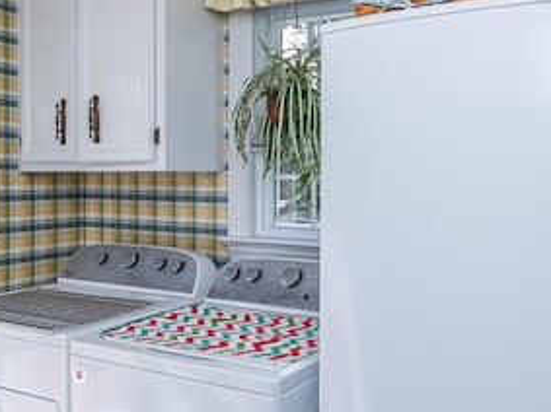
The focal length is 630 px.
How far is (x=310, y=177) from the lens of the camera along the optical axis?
2131mm

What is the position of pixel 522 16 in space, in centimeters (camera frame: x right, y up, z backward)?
(41, 32, -100)

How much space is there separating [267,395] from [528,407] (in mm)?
637

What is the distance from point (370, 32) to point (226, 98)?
1.37 meters

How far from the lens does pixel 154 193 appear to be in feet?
8.98

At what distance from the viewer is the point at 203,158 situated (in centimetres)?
243

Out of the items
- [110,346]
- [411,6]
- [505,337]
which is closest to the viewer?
[505,337]

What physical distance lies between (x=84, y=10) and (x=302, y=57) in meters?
0.92

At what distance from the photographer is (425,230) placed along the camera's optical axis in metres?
1.12

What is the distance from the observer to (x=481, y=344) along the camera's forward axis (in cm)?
105

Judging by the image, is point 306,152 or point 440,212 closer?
point 440,212

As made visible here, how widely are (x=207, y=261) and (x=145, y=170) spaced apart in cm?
40

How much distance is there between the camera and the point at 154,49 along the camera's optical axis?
2.30 meters

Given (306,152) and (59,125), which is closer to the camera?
(306,152)

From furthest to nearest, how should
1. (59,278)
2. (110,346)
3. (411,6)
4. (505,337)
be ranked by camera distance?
1. (59,278)
2. (110,346)
3. (411,6)
4. (505,337)

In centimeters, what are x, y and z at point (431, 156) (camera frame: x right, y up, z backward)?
(29, 9, -111)

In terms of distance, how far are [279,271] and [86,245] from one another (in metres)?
1.07

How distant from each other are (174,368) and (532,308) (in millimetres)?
952

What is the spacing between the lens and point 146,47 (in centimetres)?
231

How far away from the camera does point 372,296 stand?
1.20 meters

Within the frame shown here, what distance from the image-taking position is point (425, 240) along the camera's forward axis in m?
1.12

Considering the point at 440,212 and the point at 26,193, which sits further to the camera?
the point at 26,193

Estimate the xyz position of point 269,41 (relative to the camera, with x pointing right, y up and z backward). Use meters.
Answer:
(-0.01, 0.64, -2.47)
